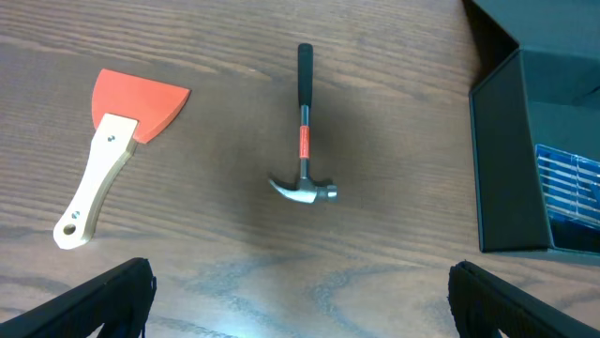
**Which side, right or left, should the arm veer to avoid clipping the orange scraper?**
Right.

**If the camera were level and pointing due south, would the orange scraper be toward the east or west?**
East.

